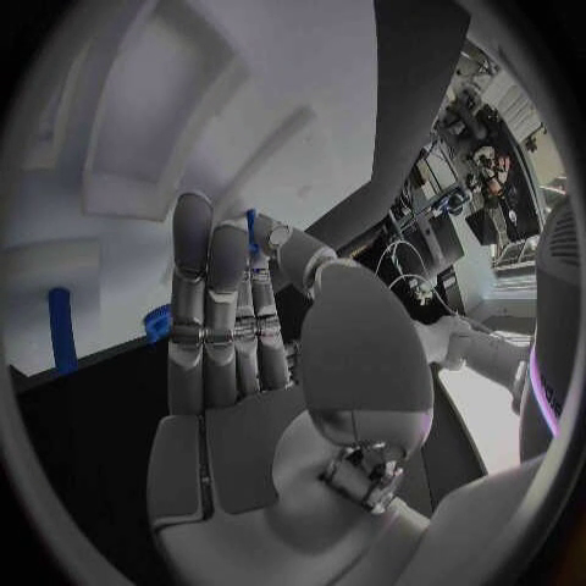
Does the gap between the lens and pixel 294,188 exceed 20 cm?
no
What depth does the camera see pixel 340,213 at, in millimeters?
It's roughly 252 mm from the lens.
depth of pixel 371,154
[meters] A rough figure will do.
The camera is 0.13 m from pixel 371,154.
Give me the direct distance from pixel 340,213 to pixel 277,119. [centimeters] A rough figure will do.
About 21 cm.
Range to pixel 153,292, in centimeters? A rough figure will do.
Around 14 cm.
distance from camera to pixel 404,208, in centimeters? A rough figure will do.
Depth: 133 cm.
